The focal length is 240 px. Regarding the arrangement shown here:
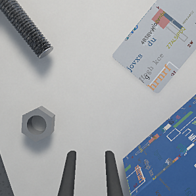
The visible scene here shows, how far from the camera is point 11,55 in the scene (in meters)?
0.211

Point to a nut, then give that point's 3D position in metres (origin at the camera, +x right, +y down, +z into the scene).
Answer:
(31, 130), at (-0.058, 0.028, 0.210)

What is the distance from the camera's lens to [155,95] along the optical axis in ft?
0.697

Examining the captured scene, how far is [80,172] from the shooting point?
22.2 centimetres

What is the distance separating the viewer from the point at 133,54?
0.682 ft

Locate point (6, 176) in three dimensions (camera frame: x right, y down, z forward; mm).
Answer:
(-85, 73, 227)

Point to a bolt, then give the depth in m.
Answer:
(4,0), 0.188 m

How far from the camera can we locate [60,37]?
0.208m

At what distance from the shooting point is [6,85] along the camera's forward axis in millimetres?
214

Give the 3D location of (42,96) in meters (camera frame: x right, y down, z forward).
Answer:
(-0.050, -0.002, 0.215)

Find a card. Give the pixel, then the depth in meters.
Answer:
(166,37), 0.206 meters

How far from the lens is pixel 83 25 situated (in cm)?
20.7

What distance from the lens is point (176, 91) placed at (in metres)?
0.212
